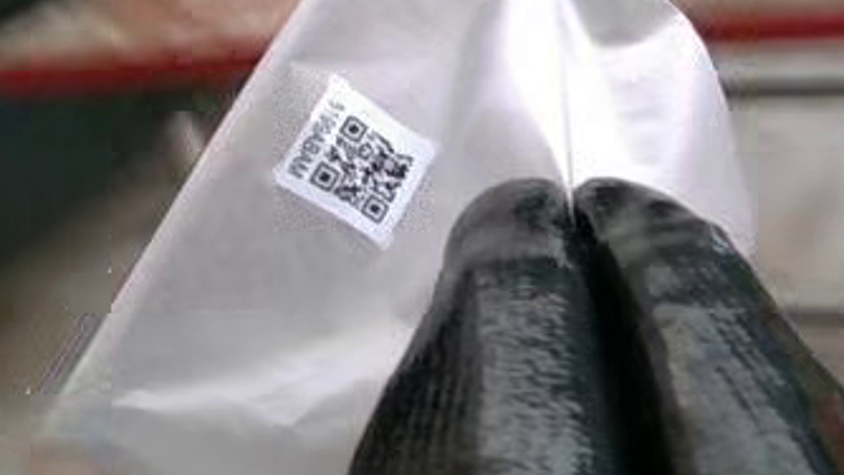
The QR label at pixel (357, 160) has a width of 1.4 cm.
